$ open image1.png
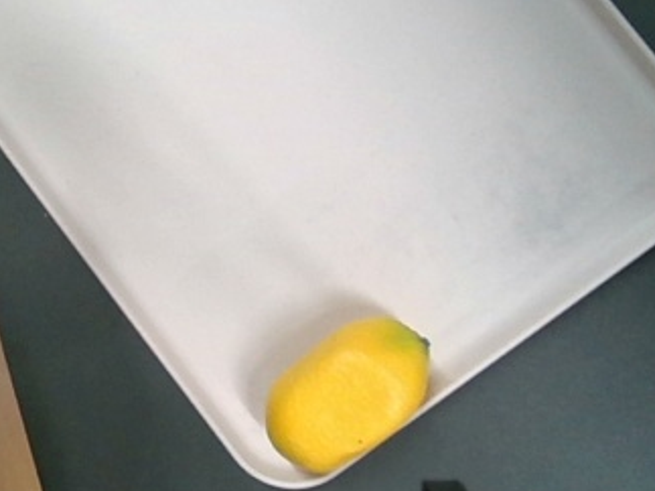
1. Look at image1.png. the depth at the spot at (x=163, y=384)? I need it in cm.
I'd say 39.1 cm.
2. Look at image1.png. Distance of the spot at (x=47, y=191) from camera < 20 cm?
No
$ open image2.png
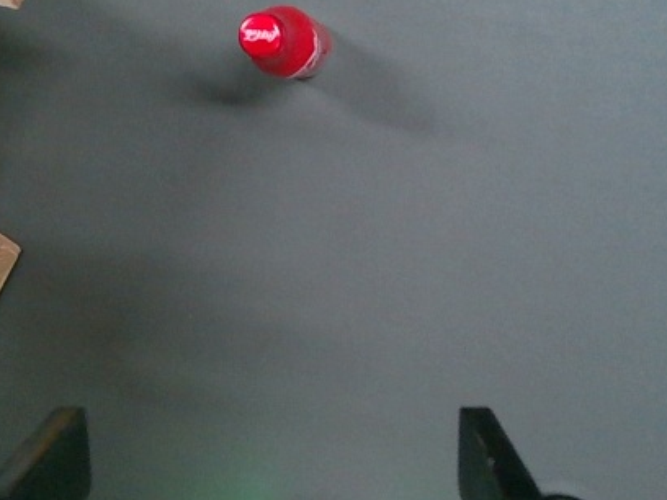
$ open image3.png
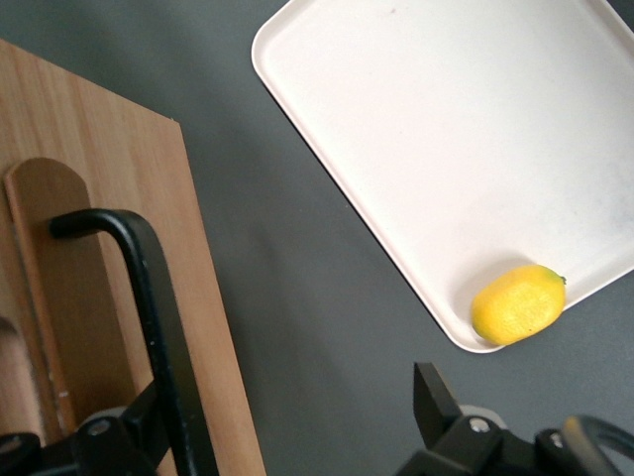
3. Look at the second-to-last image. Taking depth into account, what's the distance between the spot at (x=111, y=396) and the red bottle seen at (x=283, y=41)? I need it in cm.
~45.4 cm
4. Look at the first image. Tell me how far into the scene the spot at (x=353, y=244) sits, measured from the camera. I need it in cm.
Roughly 38.3 cm.
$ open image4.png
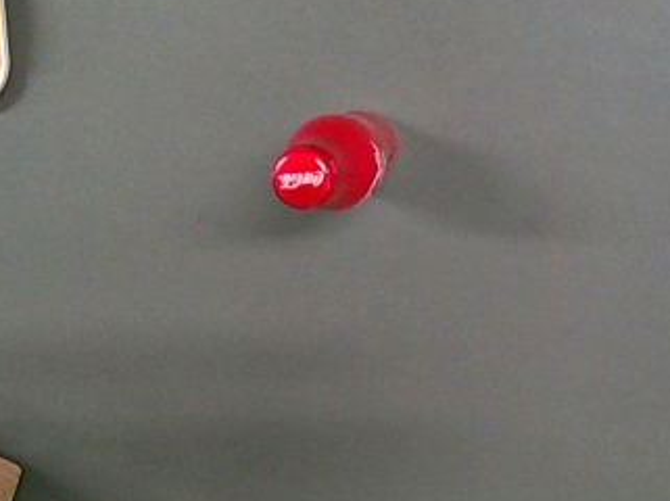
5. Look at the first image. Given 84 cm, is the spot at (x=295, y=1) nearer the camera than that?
Yes
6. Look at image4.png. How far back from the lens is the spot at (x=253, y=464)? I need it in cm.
It's 60.4 cm away.
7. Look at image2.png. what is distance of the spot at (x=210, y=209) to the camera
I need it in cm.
Maybe 60.6 cm.
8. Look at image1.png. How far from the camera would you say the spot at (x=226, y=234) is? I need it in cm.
38.4 cm, roughly.
